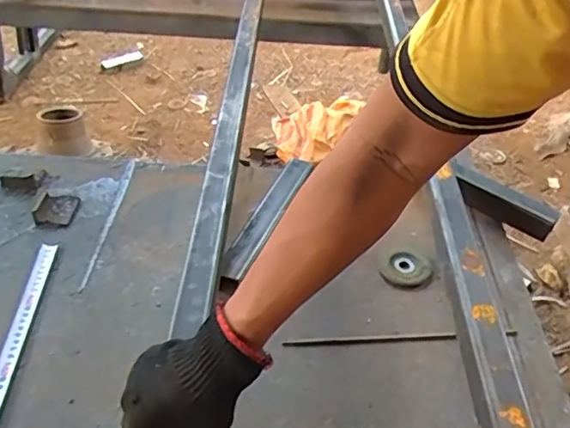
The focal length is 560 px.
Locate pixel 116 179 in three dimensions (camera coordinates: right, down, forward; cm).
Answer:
(-26.2, -5.4, 87.3)

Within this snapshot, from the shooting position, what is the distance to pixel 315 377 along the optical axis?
2.113 ft

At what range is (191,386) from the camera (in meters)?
0.472

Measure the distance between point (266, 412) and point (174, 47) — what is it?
8.221 ft

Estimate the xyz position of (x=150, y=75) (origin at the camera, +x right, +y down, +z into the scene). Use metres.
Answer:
(-0.628, -0.648, 2.629)

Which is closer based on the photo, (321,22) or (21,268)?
(21,268)

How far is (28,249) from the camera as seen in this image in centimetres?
75.1

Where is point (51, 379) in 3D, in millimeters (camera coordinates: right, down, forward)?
(-255, 181, 617)

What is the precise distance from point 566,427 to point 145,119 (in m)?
2.026

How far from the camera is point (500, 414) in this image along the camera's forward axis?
515 mm

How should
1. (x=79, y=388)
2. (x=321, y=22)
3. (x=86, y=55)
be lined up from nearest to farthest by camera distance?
(x=79, y=388), (x=321, y=22), (x=86, y=55)

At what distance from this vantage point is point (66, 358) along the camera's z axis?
637 millimetres

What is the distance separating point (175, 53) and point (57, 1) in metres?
1.458

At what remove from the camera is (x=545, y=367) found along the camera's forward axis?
2.178 ft

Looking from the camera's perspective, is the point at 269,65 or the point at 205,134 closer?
the point at 205,134

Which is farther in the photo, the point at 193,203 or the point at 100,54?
the point at 100,54

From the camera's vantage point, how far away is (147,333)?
0.668m

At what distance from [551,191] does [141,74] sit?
183.9cm

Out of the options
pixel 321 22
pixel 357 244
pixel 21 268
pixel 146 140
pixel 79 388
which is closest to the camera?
pixel 357 244

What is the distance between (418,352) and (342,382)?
4.06 inches

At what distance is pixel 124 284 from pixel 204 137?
5.197 feet

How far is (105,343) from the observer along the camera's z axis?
65.5 centimetres

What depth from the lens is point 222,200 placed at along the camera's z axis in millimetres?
715
